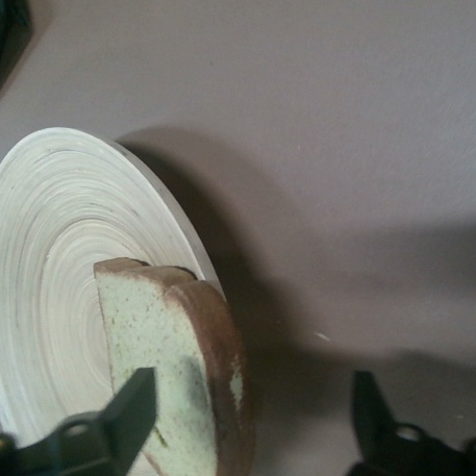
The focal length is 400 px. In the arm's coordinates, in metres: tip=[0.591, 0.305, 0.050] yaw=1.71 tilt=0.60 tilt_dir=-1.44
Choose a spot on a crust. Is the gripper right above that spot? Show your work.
Crust: pixel (221, 383)
Where the gripper would land: (320, 346)
Offset right in the picture ≈ -0.012 m
Offset up in the picture ≈ 0.002 m
Picture right, in the arm's axes = (cos(yaw), sin(yaw)) = (cos(1.71), sin(1.71)) = (-0.139, 0.990)
Picture up, in the arm's axes = (-sin(yaw), cos(yaw)) = (-0.990, -0.139)
Move = offset right · picture right + offset up · picture up = -0.012 · (-0.139, 0.990) + 0.002 · (-0.990, -0.139) = (0.000, -0.012) m
Target = tip + move = (0.591, 0.305) + (0.000, -0.012) = (0.591, 0.293) m
Length of the move = √(0.000² + (-0.012)²) = 0.012 m
Lined up (within 0.02 m)? 0.012 < 0.02, so yes
